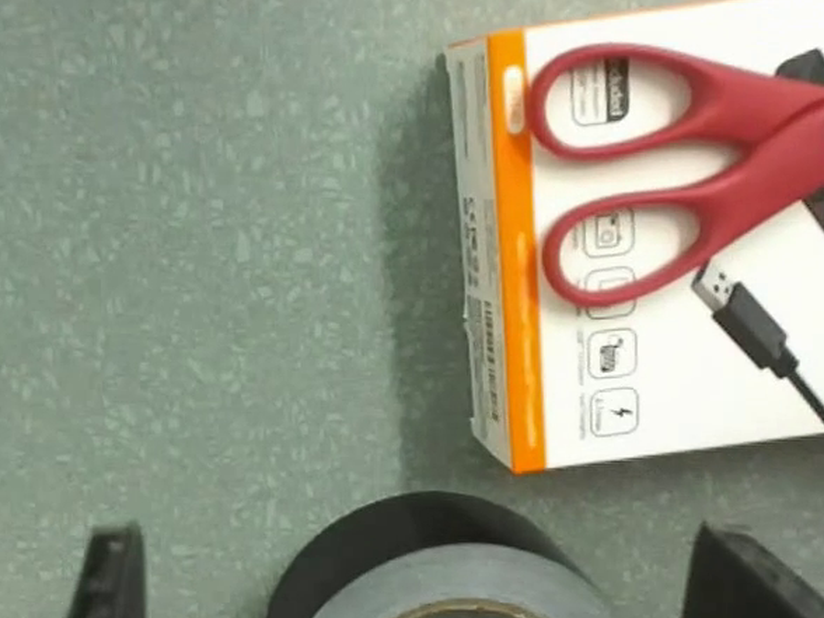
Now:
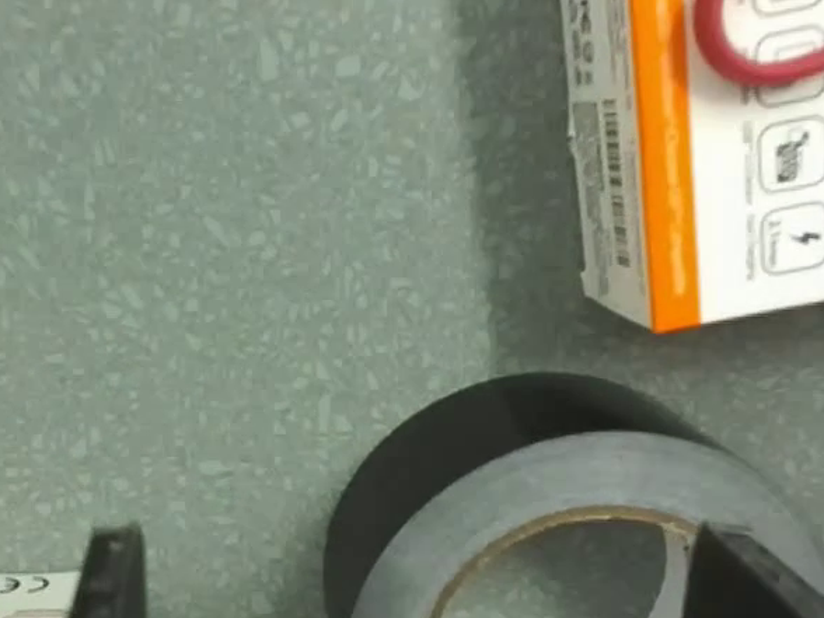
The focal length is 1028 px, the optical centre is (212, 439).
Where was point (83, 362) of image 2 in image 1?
[86, 461]
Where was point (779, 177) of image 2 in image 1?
[602, 368]
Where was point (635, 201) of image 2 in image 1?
[502, 375]
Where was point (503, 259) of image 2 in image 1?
[413, 405]
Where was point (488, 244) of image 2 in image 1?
[402, 392]
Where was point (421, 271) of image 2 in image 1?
[350, 409]
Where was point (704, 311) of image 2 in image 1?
[548, 460]
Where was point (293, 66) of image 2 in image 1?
[261, 252]
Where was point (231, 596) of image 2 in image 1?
out of view
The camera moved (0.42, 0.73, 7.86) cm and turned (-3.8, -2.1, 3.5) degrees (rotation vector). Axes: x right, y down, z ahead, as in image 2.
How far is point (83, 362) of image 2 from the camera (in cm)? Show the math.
In image 1: (86, 461)
Lens distortion: small
Without the rotation = (86, 461) rotated by (3.8, 2.1, -3.5) degrees = (124, 399)
Shift in x = 124 - 83 = 41 px
Pixels from centre = 124 - 212 = -88 px
Depth = (focal length · move right - pixels from centre · move ahead) / shift = (1028 · 0.42 - (-88) · 7.86) / 41 = (431.76 - (-691.68)) / 41 = 1123.44 / 41 = 27.4 cm
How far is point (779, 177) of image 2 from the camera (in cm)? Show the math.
In image 1: (602, 368)
Lens distortion: small
Without the rotation = (602, 368) rotated by (3.8, 2.1, -3.5) degrees = (642, 272)
Shift in x = 642 - 779 = -137 px
Pixels from centre = 642 - 212 = 430 px
Depth = (focal length · move right - pixels from centre · move ahead) / shift = (1028 · 0.42 - 430 · 7.86) / (-137) = (431.76 - 3379.8) / (-137) = -2948.04 / (-137) = 21.5 cm
